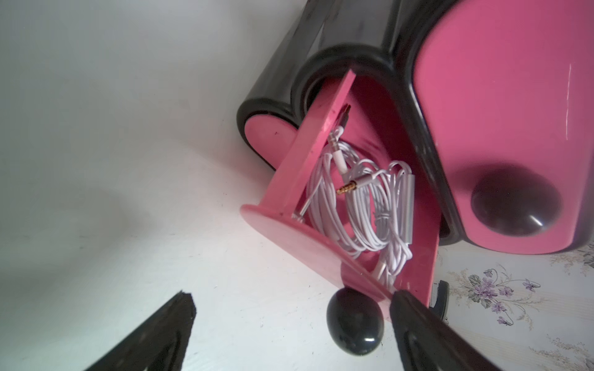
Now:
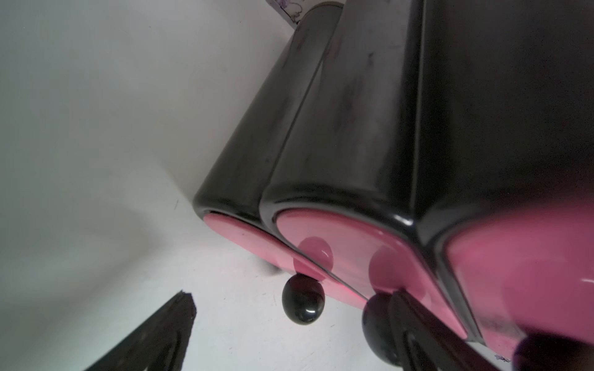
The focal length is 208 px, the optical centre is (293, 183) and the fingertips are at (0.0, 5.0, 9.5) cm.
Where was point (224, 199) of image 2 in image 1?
[264, 99]
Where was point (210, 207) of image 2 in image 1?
[252, 109]
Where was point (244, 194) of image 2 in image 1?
[282, 95]
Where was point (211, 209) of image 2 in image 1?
[253, 110]
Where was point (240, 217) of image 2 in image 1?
[278, 111]
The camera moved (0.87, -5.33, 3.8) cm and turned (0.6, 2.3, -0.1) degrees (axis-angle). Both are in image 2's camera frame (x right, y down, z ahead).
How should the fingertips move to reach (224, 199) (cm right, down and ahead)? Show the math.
Same point in image 1: (264, 99)
Lens distortion: small, but non-square pixels can throw off triangulation
Estimated depth ~ 9.0 cm
Right of the camera = (x - centre x) * depth / focal length = (224 - 293) * 9.0 / 208 = -3.0 cm
Down from the camera = (y - centre y) * depth / focal length = (199 - 183) * 9.0 / 208 = 0.7 cm
From the fingertips = (right, down, depth) - fingertips = (-3.0, 0.7, 9.0) - (0.0, 5.0, 9.5) = (-3.0, -4.3, -0.5) cm
Would closing now pinch that exact spot? no
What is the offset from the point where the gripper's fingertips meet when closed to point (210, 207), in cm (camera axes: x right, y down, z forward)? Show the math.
Same point in image 1: (252, 109)
Lens distortion: small, but non-square pixels can throw off triangulation
Estimated depth ~ 9.6 cm
Right of the camera = (x - centre x) * depth / focal length = (210 - 293) * 9.6 / 208 = -3.8 cm
Down from the camera = (y - centre y) * depth / focal length = (207 - 183) * 9.6 / 208 = 1.1 cm
From the fingertips = (right, down, depth) - fingertips = (-3.8, 1.1, 9.6) - (0.0, 5.0, 9.5) = (-3.8, -3.9, 0.1) cm
Would closing now pinch that exact spot? no
